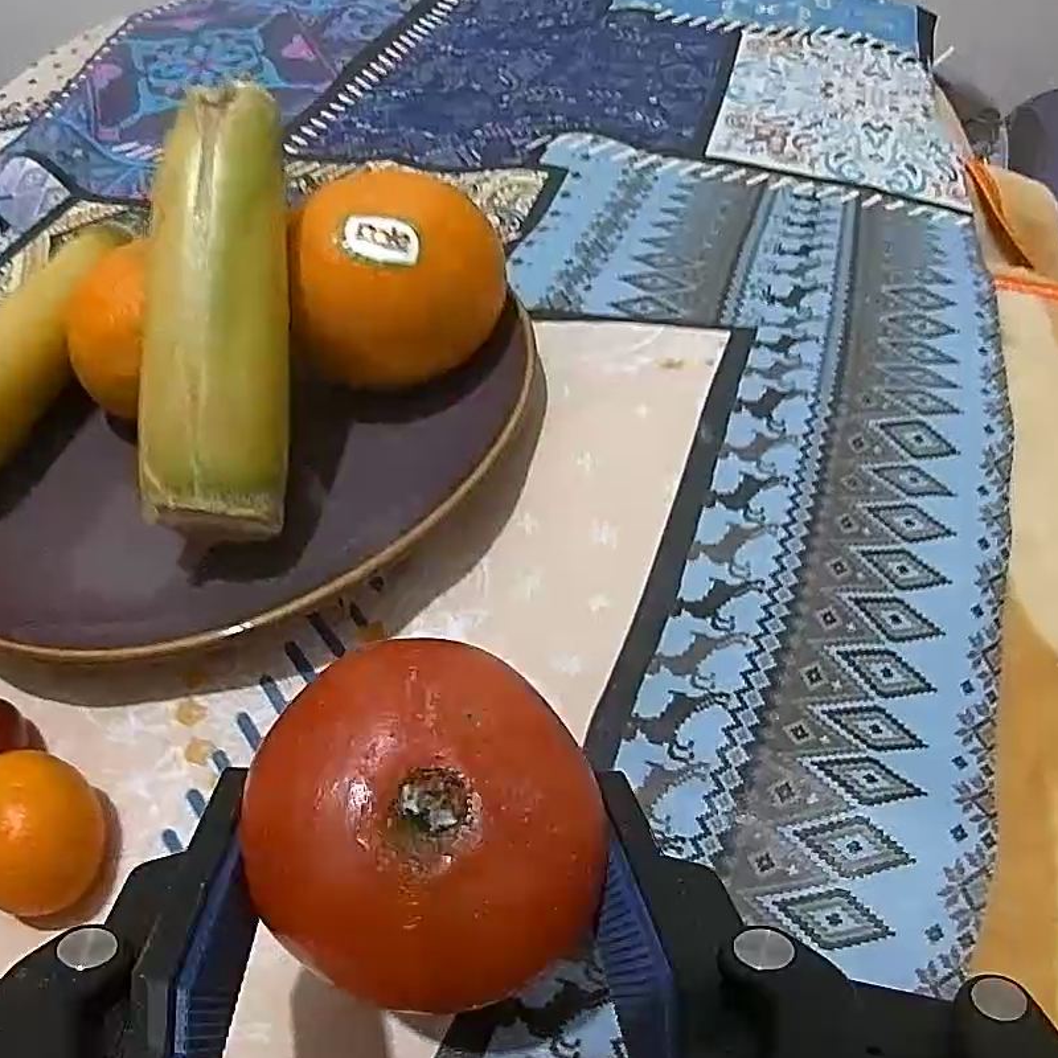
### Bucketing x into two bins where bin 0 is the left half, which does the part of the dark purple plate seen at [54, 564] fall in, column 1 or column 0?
column 0

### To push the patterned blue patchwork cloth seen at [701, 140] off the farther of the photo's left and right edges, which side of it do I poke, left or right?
right

